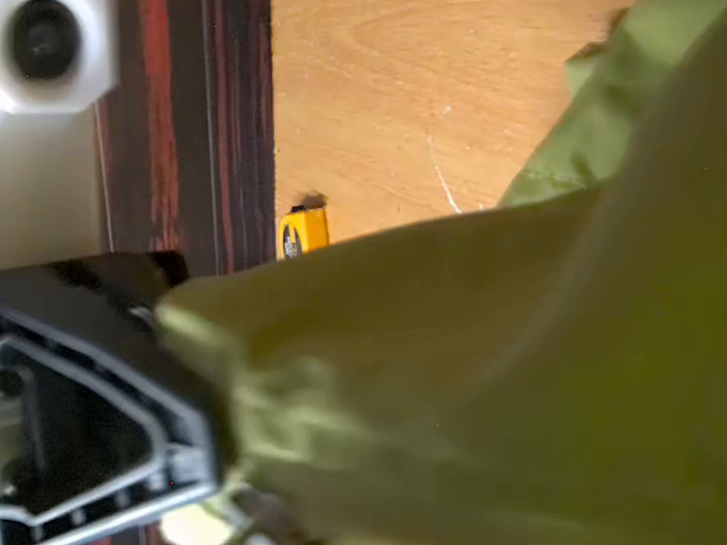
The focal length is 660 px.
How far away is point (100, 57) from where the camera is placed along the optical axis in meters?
0.154

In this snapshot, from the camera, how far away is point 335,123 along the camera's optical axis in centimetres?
49.9

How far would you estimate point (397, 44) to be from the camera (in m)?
0.415

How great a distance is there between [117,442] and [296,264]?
5.6 cm

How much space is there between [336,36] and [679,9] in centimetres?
27.0

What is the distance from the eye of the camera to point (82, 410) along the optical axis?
0.145 meters

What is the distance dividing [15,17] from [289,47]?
42.2cm

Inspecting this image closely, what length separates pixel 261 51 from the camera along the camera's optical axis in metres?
0.650

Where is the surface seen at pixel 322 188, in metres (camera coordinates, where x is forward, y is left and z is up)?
(0.532, 0.037, 0.064)

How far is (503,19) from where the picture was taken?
1.111 ft

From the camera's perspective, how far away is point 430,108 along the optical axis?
0.400m

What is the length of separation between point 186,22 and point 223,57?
1.96 inches

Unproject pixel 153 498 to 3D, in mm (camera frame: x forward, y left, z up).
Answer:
(121, 40, -41)

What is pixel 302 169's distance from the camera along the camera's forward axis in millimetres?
557

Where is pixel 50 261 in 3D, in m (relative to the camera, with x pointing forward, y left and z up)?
(0.172, 0.089, 0.003)

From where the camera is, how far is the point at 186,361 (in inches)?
4.65
